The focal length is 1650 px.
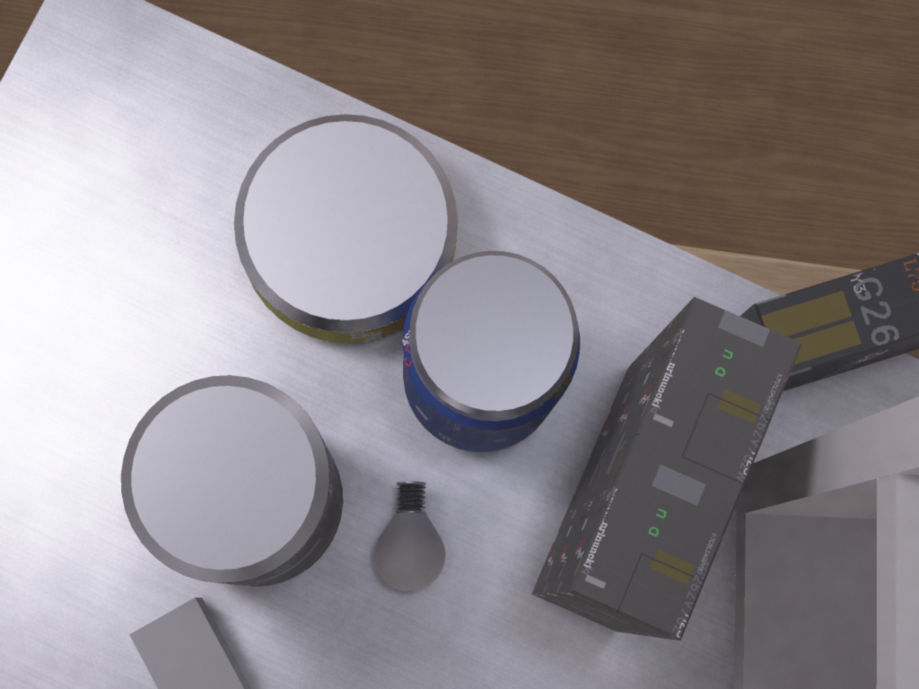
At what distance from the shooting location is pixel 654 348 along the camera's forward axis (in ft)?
1.847

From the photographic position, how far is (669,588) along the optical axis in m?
0.486

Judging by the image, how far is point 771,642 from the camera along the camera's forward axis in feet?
2.032

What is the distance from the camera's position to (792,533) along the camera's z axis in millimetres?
626

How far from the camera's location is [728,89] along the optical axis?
1434 mm

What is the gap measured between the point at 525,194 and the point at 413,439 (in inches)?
4.27

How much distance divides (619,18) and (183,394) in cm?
99.3

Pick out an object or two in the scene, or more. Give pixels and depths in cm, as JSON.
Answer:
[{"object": "box", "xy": [668, 473], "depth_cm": 49.2}]

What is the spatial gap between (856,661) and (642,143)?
2.810ft

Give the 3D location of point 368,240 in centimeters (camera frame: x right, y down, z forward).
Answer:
(-3.4, -3.9, 62.1)

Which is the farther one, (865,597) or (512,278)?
(865,597)

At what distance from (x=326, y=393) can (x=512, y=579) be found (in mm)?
102

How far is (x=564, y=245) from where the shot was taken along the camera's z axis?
25.94 inches

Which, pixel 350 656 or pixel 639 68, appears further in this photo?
pixel 639 68

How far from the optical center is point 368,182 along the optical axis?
624 mm

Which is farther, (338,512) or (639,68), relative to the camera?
(639,68)

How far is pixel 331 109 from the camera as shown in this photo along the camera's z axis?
2.180ft

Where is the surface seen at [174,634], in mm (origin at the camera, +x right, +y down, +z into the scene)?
(-105, 107, 608)
